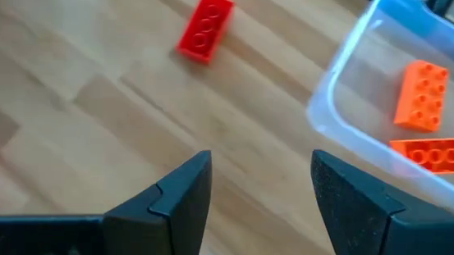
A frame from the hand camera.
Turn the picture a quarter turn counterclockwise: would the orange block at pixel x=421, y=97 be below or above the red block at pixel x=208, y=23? above
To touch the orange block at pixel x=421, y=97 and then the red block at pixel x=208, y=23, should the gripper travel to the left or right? left
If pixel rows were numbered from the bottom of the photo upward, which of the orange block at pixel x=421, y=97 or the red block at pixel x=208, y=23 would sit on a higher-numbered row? the red block
